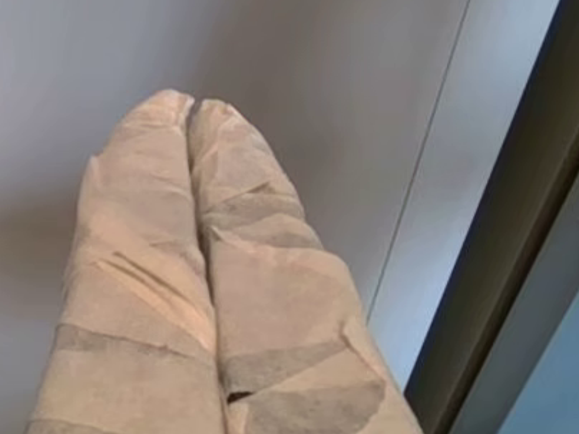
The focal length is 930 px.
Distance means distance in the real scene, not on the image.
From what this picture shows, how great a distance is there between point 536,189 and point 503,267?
8.7cm

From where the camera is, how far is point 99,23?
0.487 m

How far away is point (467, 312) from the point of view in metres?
0.869

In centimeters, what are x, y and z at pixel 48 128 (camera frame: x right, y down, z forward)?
(-14.0, -5.2, 52.3)

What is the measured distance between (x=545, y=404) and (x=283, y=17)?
0.471 m

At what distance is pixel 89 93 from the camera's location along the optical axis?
1.700ft

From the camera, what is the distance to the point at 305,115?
0.608 meters

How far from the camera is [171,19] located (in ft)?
1.661

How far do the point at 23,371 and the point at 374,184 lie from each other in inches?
11.65

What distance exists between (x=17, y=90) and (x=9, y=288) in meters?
0.172

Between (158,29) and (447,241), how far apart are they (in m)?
0.358

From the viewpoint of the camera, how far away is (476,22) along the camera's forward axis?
60.7 cm

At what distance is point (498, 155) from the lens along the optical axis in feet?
2.550

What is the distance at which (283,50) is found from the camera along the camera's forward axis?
0.558m

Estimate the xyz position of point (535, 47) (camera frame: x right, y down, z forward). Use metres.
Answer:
(0.156, -0.112, 0.650)

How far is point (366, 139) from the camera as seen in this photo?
64.9 cm

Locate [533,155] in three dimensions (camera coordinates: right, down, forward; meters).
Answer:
(0.174, -0.047, 0.735)
